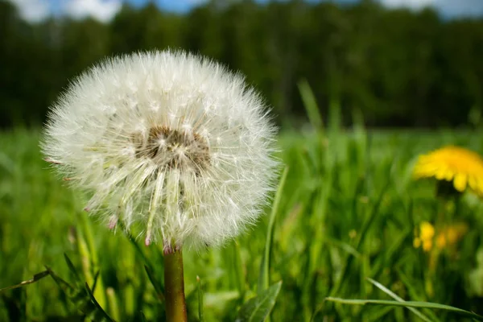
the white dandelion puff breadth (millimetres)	48
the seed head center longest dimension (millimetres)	16
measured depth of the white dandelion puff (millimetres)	128
